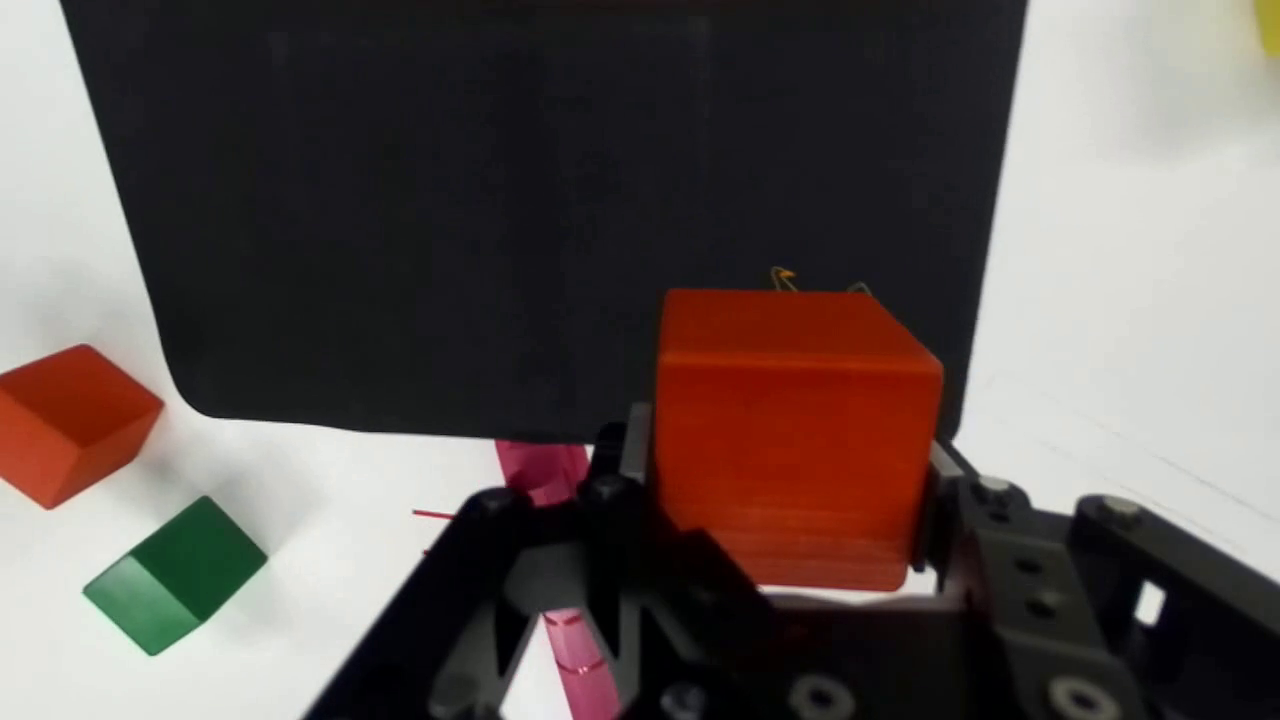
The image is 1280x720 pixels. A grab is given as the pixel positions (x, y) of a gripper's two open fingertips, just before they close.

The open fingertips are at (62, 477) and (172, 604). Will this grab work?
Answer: No

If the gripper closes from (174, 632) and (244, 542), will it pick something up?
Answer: Yes

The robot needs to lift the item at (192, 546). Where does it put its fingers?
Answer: [[127, 505], [237, 628]]

